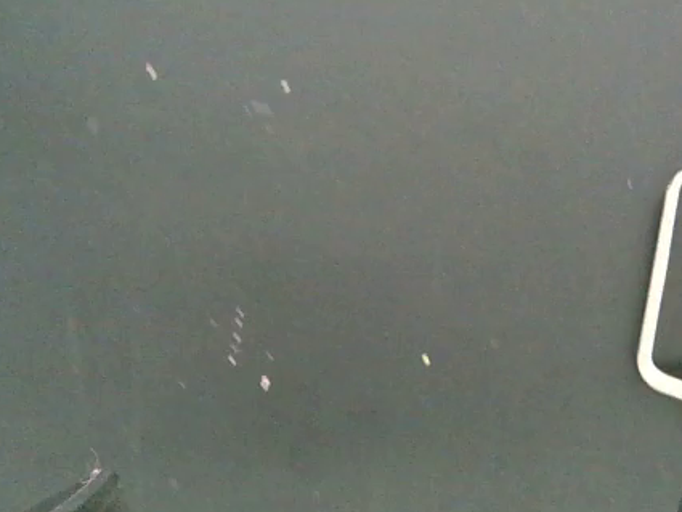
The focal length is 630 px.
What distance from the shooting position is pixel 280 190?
375 millimetres

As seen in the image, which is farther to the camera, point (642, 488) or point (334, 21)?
point (334, 21)

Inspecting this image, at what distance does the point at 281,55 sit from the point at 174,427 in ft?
0.85

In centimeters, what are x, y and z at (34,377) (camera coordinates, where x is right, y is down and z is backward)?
(-14.4, 5.8, -30.7)

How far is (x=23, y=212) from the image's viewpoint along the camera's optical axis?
35.9 cm

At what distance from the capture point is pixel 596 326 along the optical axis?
0.33 m

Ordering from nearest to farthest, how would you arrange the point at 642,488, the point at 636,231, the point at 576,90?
the point at 642,488, the point at 636,231, the point at 576,90

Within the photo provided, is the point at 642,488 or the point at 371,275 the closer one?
the point at 642,488

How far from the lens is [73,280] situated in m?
0.34

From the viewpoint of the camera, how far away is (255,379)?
0.31 m

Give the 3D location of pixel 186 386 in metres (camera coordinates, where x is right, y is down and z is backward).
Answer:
(-0.074, 0.063, -0.307)

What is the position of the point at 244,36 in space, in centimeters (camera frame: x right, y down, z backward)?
(-6.5, -14.9, -44.6)

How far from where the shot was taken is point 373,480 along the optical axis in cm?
28.5

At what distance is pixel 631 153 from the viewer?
1.334 ft

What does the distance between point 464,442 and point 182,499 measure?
13.2cm

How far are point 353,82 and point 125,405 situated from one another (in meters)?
0.25

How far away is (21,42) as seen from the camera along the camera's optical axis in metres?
0.43

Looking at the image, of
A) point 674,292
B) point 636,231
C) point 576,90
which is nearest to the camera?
point 674,292

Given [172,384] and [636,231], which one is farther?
[636,231]

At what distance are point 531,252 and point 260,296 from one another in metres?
0.15

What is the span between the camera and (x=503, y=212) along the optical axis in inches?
14.69

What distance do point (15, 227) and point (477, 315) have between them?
0.25 meters

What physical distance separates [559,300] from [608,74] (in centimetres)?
20.2
